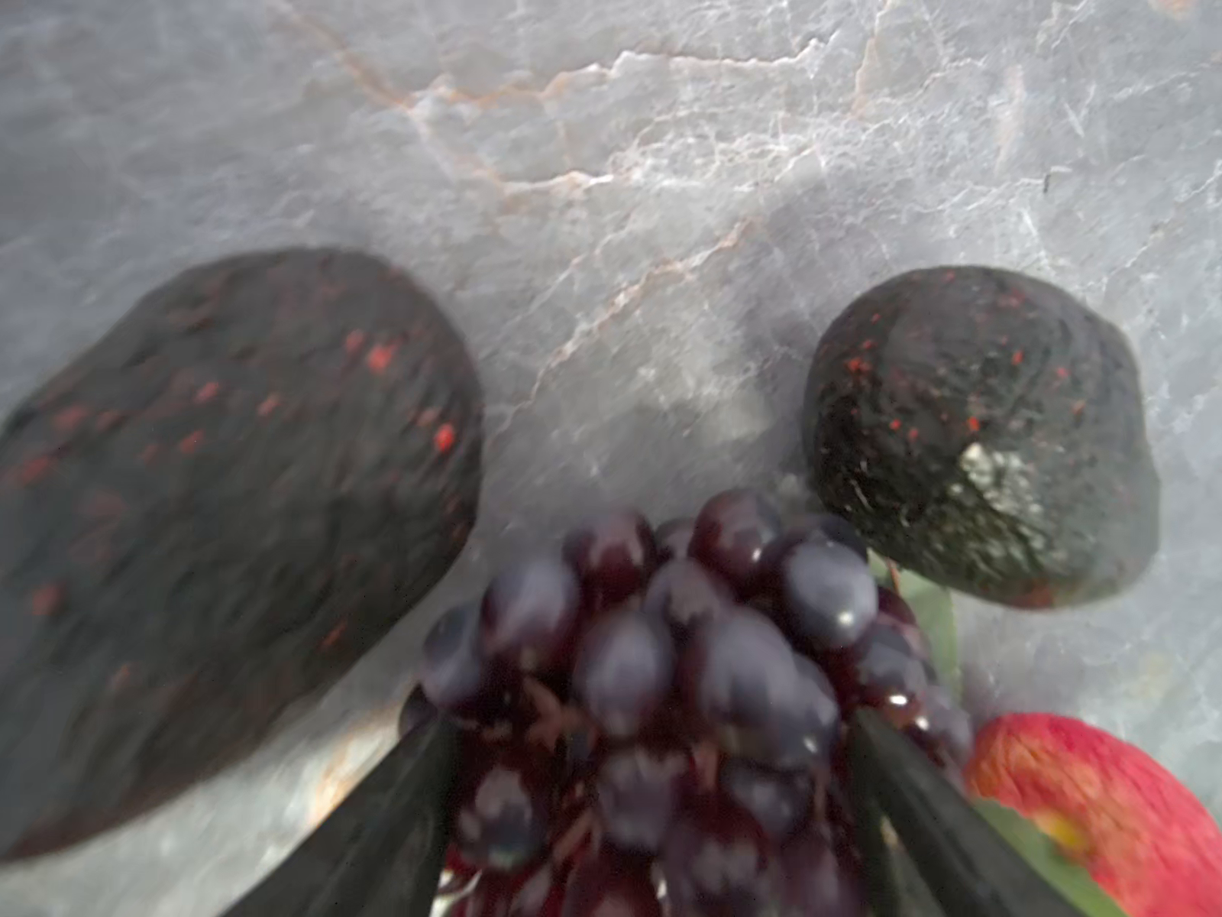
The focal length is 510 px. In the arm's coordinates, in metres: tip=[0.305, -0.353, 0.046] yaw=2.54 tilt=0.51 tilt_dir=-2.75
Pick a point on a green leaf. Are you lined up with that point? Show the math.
Green leaf: pixel (1074, 873)
Spot straight below the gripper: (595, 670)
Offset right in the image: about 0.102 m
Offset up in the image: about -0.041 m
Image right, in the arm's axes = (cos(yaw), sin(yaw)) = (cos(2.54), sin(2.54)) = (-0.824, 0.566)
Image up, in the arm's axes = (-sin(yaw), cos(yaw)) = (-0.566, -0.824)
Move = offset right * image right + offset up * image up = 0.102 * (-0.824, 0.566) + (-0.041) * (-0.566, -0.824) = (-0.061, 0.092) m
Target = tip + move = (0.305, -0.353) + (-0.061, 0.092) = (0.244, -0.261) m
Distance to move = sqrt((-0.061)^2 + 0.092^2) = 0.110 m
Lined up (within 0.02 m)? 0.110 >= 0.02, so no
